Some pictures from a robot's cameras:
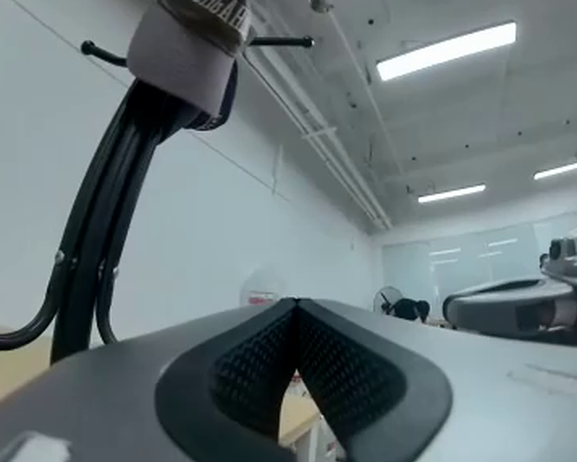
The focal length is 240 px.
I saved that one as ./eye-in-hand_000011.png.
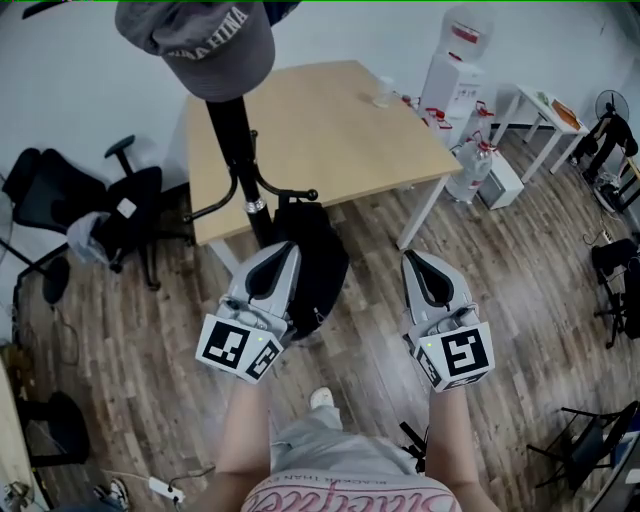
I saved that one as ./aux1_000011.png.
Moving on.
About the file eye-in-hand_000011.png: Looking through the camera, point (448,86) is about 2.4 m away.
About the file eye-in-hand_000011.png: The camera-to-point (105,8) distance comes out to 0.9 m.
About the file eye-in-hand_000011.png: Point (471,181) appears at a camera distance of 4.1 m.
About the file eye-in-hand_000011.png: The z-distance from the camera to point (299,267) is 2.6 m.
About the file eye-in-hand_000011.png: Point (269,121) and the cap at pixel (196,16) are 2.4 m apart.
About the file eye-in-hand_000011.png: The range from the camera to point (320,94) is 2.4 m.
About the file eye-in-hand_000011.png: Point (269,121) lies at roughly 2.4 m from the camera.
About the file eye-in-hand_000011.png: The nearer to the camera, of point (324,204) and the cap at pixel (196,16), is the cap at pixel (196,16).
